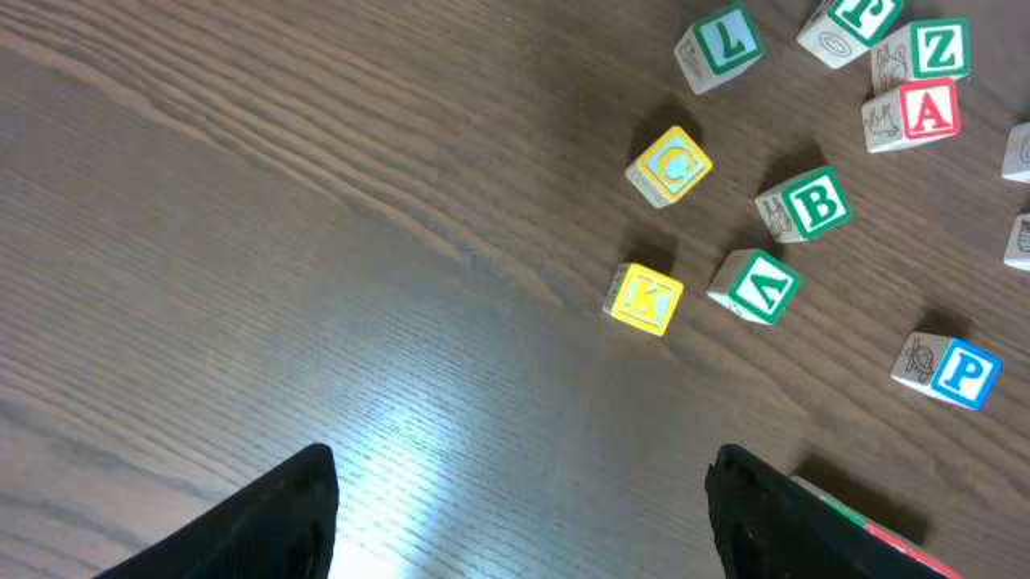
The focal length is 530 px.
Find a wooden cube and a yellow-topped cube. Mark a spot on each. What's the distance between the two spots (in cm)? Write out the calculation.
Wooden cube: pixel (802, 208), depth ~ 27.0 cm
Yellow-topped cube: pixel (646, 291), depth ~ 27.1 cm
Difference in the image plane ~ 9.2 cm
Depth difference = 27.1 - 27.0 = 0.1 cm
Total distance = sqrt(difference in the image plane**2 + depth difference**2) = sqrt(9.2**2 + 0.1**2) = 9.2 cm
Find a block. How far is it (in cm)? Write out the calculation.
Pixel: (673, 166)
Edges: (648, 147), (689, 188)
Span in pixels = sqrt((689 - 648)**2 + (188 - 147)**2) = 58 px
True span ~ 3.0 cm
Distance from the camera = focal length * true span / span in pixels = 530 * 3.0 / 58 = 27.4 cm
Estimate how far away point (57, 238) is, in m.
0.298
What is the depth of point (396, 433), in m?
0.304
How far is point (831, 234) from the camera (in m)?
0.300
